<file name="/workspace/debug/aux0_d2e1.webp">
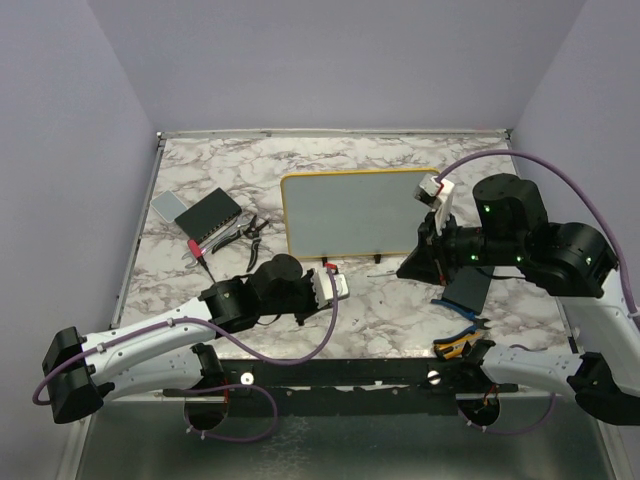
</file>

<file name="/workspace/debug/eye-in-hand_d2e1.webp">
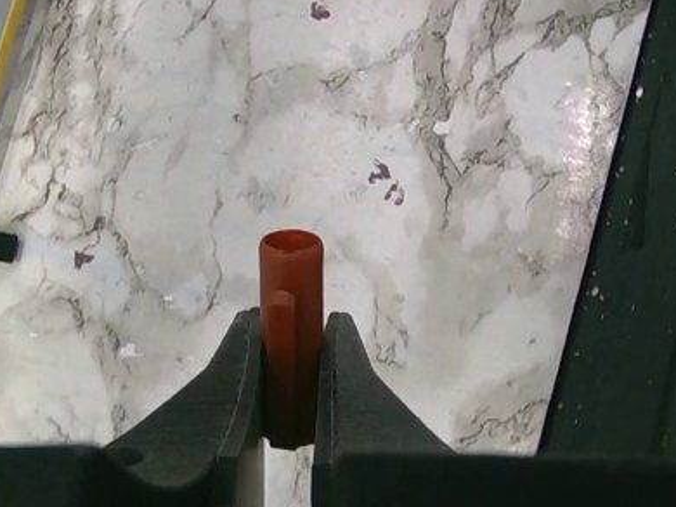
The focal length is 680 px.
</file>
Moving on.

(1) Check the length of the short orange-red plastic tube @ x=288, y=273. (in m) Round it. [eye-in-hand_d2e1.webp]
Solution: 0.04 m
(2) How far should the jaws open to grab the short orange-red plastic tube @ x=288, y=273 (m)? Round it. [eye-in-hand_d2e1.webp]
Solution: 0.01 m
